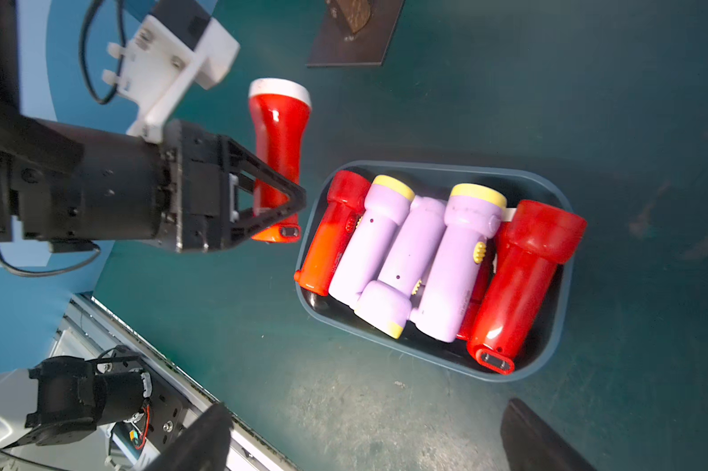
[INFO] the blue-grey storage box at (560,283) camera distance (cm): 23
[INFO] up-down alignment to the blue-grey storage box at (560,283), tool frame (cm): 3 down
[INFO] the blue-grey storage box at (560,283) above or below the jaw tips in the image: above
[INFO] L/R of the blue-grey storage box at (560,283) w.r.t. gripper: right
